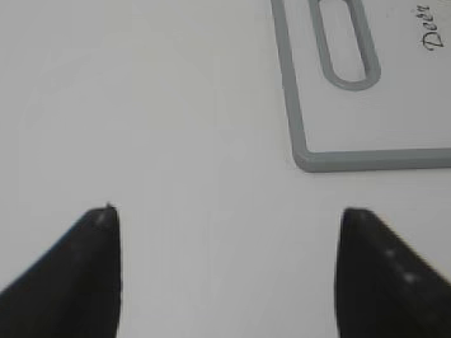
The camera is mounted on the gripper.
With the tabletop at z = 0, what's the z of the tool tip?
The tool tip's height over the tabletop is 22.4 cm.
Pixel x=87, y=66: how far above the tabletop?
Relative to the tabletop, the height of pixel x=87, y=66 is 0.0 cm.
